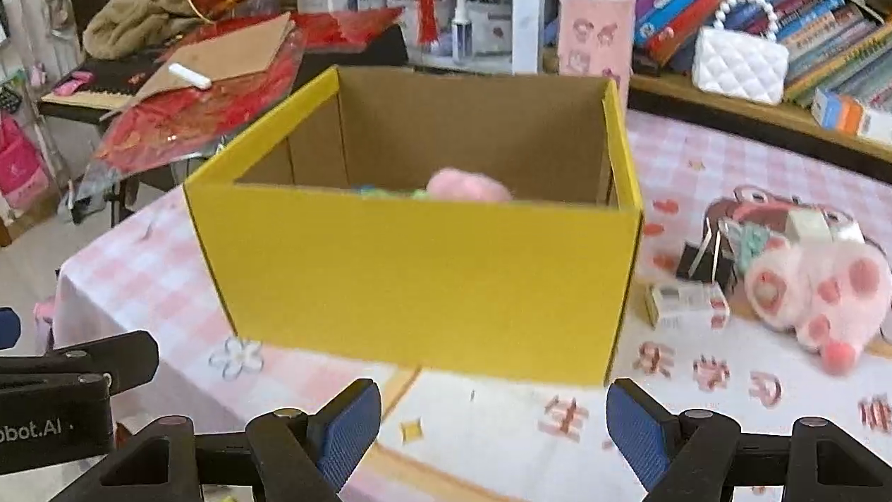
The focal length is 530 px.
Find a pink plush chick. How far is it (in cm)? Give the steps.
Pixel: (448, 183)
Edge pixels: (429, 183), (505, 187)
Apparent span = √((505 - 429)² + (187 - 183)²) = 76 px
Actual span ≈ 5.8 cm
Depth = focal length · actual span / apparent span = 530 · 5.8 / 76 = 40.4 cm
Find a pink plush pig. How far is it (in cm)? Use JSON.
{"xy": [832, 292], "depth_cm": 27.8}
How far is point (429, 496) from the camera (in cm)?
23.7
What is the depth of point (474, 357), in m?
0.287
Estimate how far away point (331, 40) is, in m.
0.736
